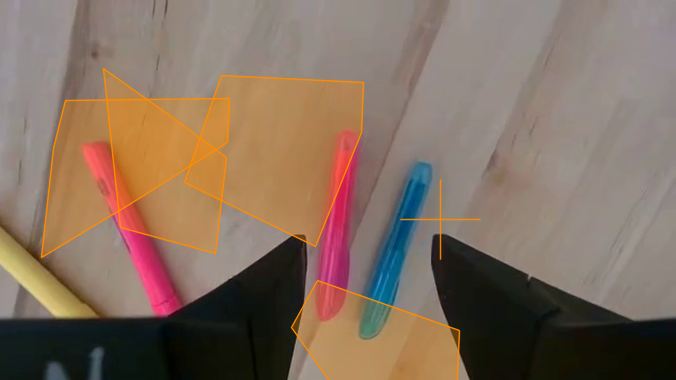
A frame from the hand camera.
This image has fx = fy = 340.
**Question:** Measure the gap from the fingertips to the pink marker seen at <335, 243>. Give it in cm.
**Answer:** approx. 4.7 cm

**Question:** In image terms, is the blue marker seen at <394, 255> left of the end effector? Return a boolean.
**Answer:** false

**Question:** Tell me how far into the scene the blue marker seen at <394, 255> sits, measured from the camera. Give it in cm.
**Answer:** approx. 15.8 cm

